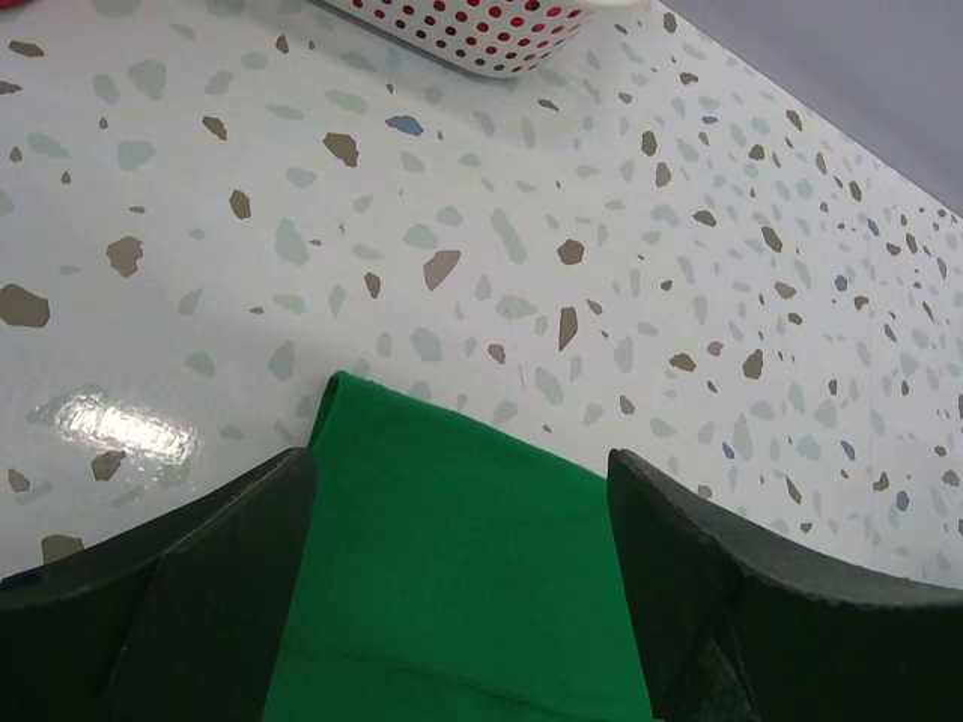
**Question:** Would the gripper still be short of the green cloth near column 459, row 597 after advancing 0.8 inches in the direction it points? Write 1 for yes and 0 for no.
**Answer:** 0

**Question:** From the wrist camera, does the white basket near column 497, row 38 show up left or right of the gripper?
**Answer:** right

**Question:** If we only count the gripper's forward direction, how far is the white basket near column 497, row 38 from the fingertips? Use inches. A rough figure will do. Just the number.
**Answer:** 9

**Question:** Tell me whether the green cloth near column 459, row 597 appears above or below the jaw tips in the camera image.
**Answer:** below

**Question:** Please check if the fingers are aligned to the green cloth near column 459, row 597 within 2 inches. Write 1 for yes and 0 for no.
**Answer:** 0

